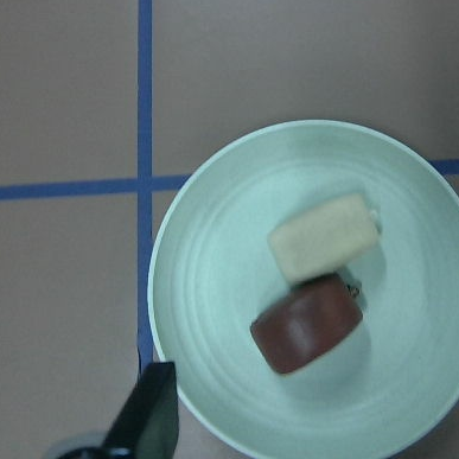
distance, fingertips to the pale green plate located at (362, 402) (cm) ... 19.0
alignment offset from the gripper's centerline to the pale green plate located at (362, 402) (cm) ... 2.6 right and 9.7 down
